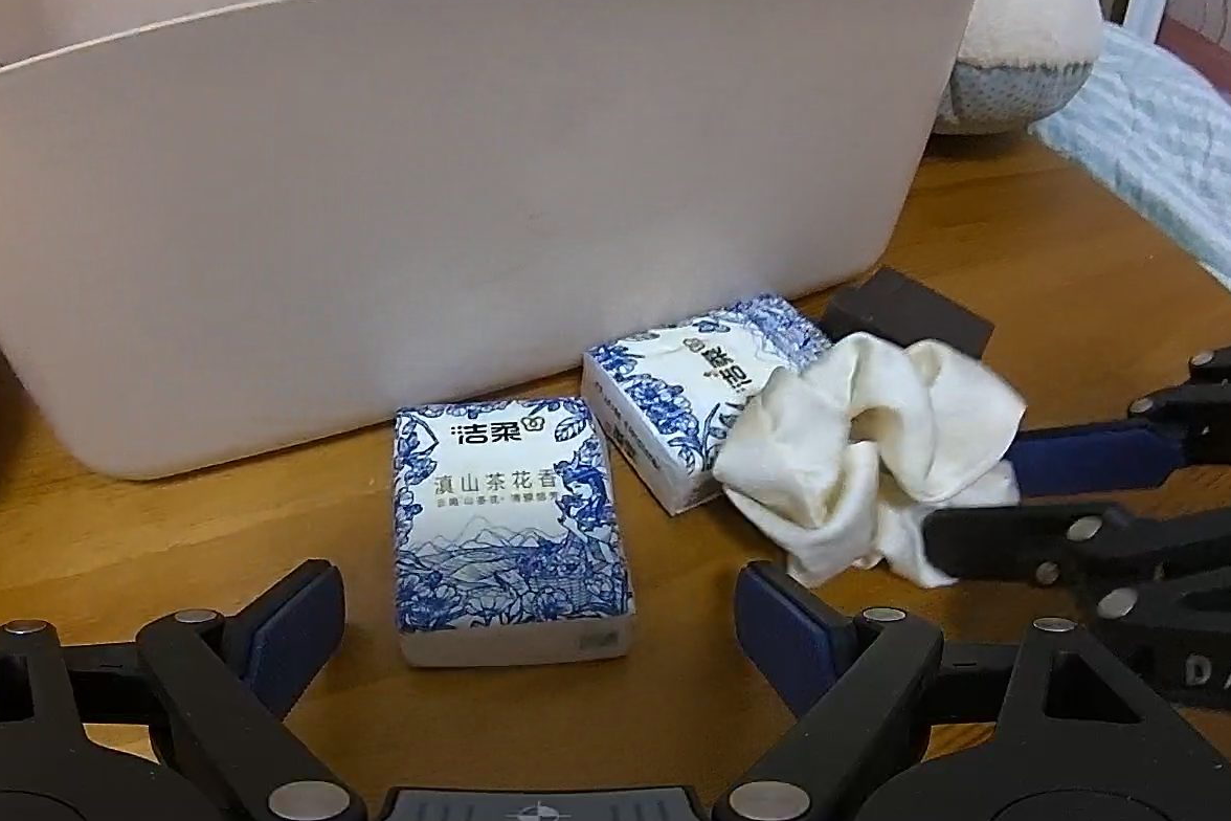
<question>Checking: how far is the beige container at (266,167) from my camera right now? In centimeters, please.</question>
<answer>13</answer>
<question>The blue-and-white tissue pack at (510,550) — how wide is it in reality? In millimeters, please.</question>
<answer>46</answer>
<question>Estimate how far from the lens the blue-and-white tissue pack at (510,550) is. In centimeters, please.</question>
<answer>15</answer>
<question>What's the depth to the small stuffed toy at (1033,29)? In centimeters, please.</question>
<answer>27</answer>
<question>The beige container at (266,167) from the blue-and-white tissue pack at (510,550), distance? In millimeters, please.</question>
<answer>87</answer>
